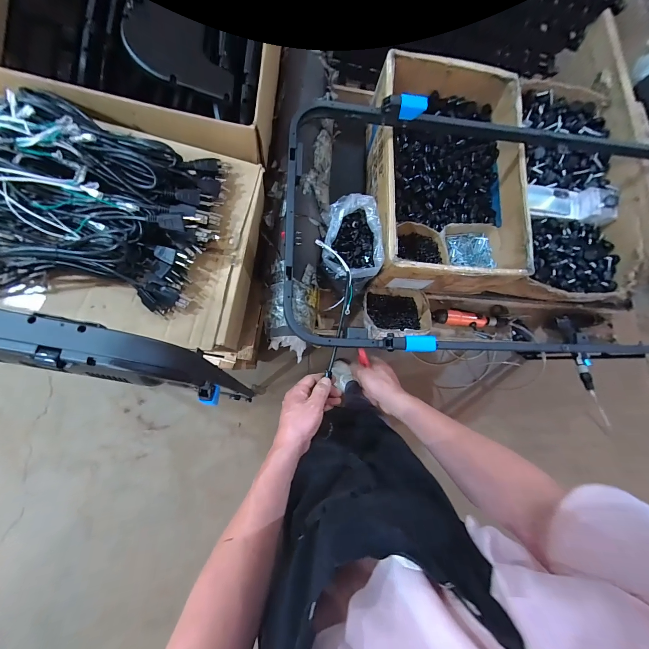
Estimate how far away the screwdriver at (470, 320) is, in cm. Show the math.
Edges: (432, 313), (506, 325)
Physical size across the line of sight ≈ 21.6 cm
Size in the image = √((506 − 432)² + (325 − 313)²) = 75 px
Focal length ≈ 290 px
Depth = focal length × physical size / size in the image = 290 × 21.6 / 75 = 83.5 cm
